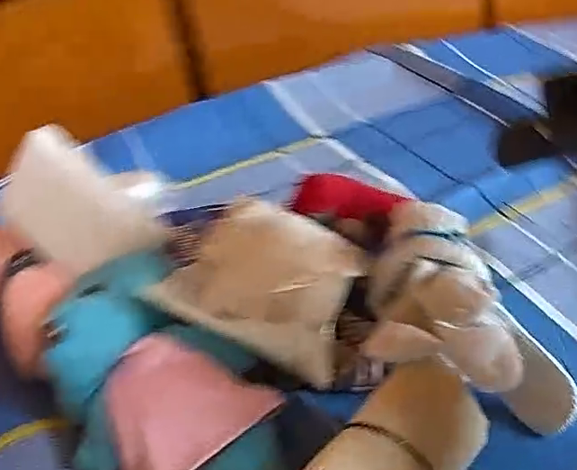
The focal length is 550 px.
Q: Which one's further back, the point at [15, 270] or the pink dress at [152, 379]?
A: the point at [15, 270]
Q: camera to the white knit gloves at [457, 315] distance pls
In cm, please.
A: 20.5 cm
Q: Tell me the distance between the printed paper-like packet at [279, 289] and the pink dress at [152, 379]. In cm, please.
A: 6.0 cm
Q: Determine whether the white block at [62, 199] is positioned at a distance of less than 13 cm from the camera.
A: nope
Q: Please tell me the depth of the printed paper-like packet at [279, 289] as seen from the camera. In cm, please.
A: 21.7 cm
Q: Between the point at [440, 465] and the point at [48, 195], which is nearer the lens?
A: the point at [440, 465]
